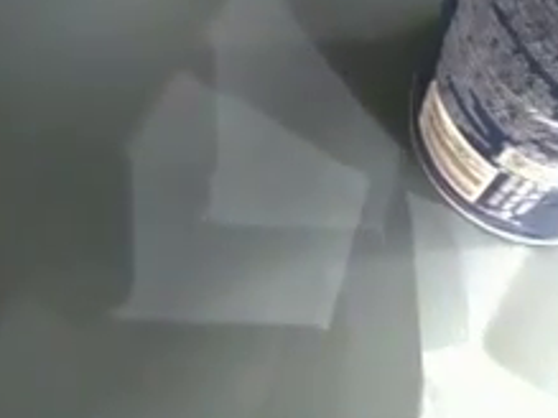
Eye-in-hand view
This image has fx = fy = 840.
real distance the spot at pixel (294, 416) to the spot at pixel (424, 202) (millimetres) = 63
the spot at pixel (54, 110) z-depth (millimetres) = 219
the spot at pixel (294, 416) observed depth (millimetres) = 206
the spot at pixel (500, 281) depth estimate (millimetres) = 211
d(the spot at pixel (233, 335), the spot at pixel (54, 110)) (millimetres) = 76
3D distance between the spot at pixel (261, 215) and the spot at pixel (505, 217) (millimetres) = 60
